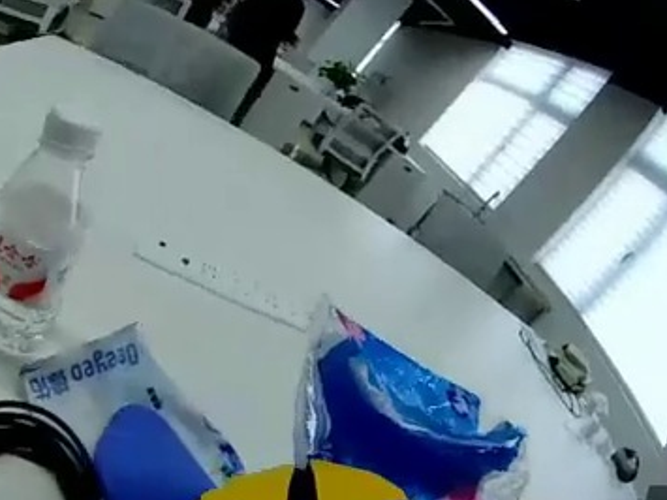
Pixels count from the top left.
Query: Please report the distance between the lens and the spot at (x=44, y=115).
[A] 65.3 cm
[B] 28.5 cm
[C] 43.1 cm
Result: C
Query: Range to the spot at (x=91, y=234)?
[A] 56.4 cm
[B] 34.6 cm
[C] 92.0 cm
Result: B
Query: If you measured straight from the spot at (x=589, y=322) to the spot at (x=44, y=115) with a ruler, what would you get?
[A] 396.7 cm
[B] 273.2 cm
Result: B
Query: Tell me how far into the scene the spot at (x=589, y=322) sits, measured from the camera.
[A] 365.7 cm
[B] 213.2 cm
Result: B
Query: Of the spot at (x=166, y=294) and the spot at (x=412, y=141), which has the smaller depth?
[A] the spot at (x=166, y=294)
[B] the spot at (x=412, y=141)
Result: A
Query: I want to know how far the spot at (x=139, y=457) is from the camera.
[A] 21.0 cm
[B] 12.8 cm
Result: A
